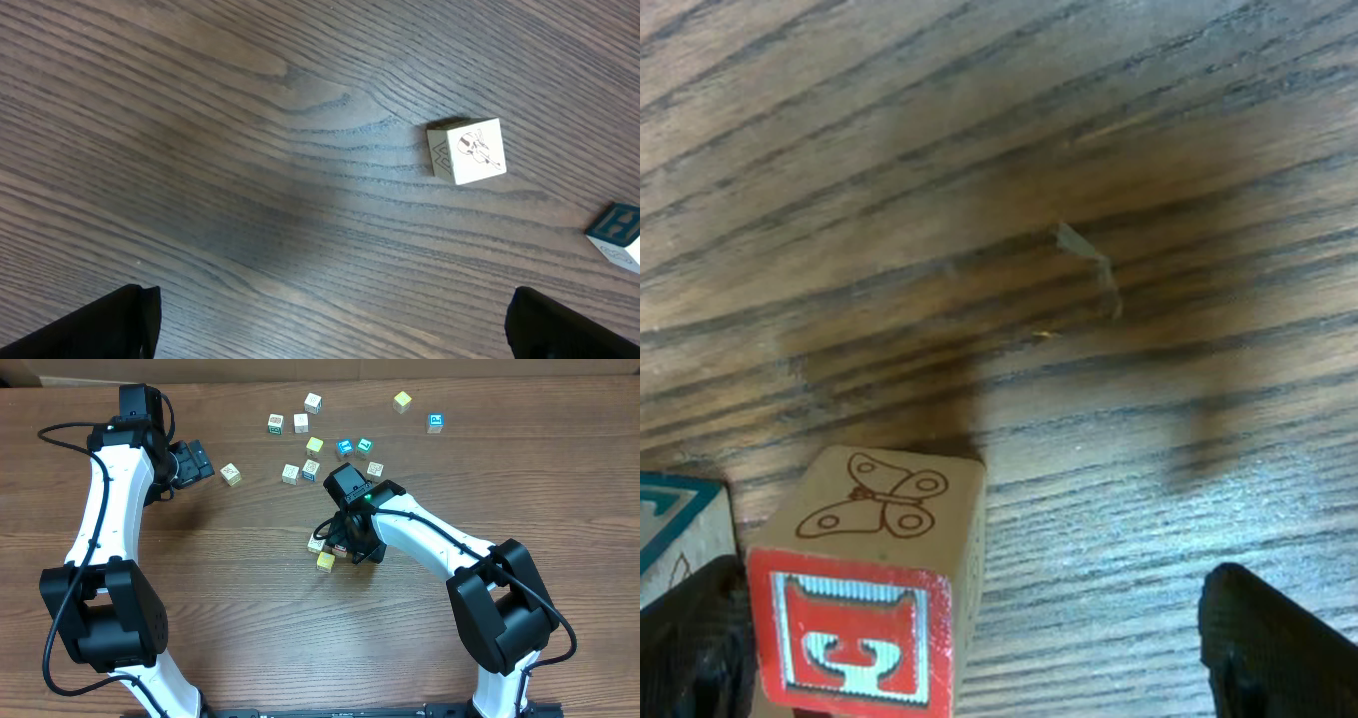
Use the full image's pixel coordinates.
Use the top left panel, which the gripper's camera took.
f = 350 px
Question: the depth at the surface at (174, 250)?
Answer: Approximately 21.1 centimeters.

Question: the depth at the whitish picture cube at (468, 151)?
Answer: Approximately 18.8 centimeters.

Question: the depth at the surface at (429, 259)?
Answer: Approximately 22.8 centimeters.

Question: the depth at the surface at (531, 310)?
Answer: Approximately 8.0 centimeters.

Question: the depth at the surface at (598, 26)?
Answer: Approximately 21.6 centimeters.

